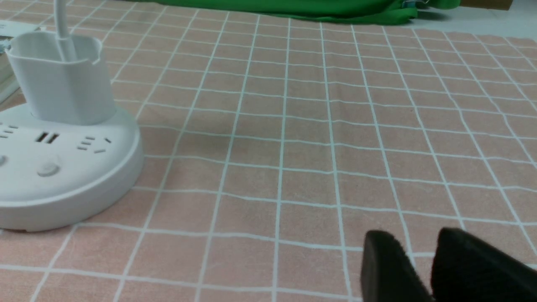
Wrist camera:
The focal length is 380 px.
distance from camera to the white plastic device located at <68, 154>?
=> Roughly 283 millimetres.
